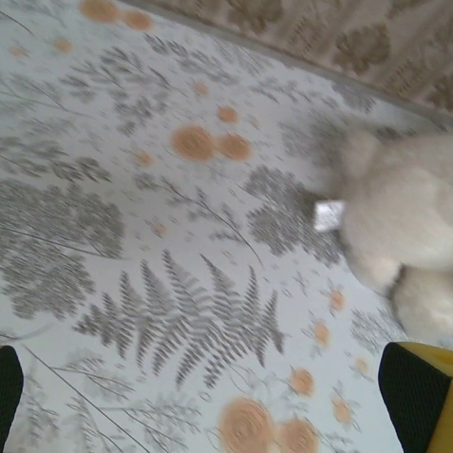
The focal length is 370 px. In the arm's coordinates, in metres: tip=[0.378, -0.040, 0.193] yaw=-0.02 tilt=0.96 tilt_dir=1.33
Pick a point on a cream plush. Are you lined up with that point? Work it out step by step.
Cream plush: pixel (418, 192)
Spot straight below the gripper: (122, 394)
Error right in the image: about 0.185 m
Error up in the image: about 0.123 m
Image right, in the arm's axes = (cos(yaw), sin(yaw)) = (cos(-0.02), sin(-0.02)) = (1.000, -0.020)
Image up, in the arm's axes = (-sin(yaw), cos(yaw)) = (0.020, 1.000)
Move = error right * image right + error up * image up = 0.185 * (1.000, -0.020) + 0.123 * (0.020, 1.000) = (0.187, 0.119) m
Goal = tip + move = (0.378, -0.040) + (0.187, 0.119) = (0.565, 0.079) m
Length of the move = sqrt(0.187^2 + 0.119^2) = 0.222 m
Lined up (within 0.02 m)? 0.222 >= 0.02, so no
